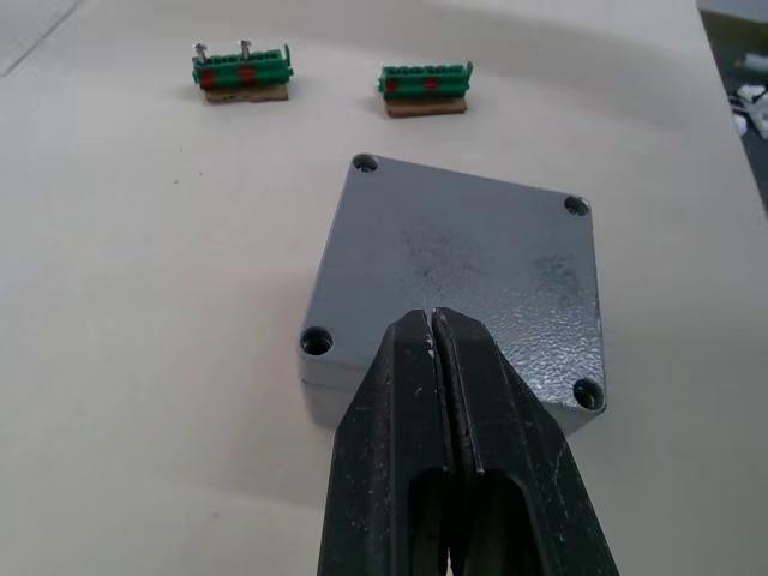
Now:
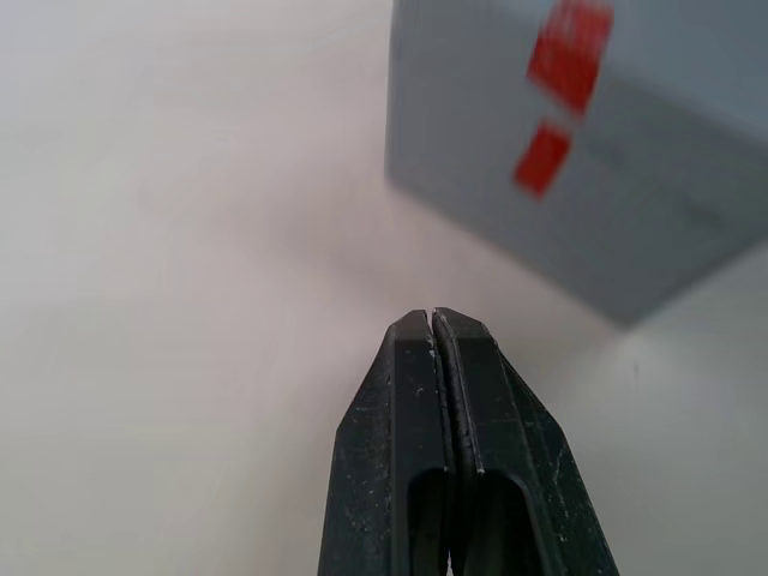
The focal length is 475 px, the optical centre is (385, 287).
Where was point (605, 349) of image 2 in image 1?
hidden
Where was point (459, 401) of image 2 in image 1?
on the gripper
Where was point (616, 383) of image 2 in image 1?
hidden
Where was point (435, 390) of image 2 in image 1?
on the gripper
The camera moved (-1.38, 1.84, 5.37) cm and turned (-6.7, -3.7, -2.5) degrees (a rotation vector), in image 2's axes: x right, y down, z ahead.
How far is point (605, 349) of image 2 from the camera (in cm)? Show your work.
In image 1: hidden, so can't triangulate
Estimated depth: about 11.3 cm
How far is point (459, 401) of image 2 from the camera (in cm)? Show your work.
In image 1: it moves with the camera, so can't triangulate
Estimated depth: about 6.6 cm
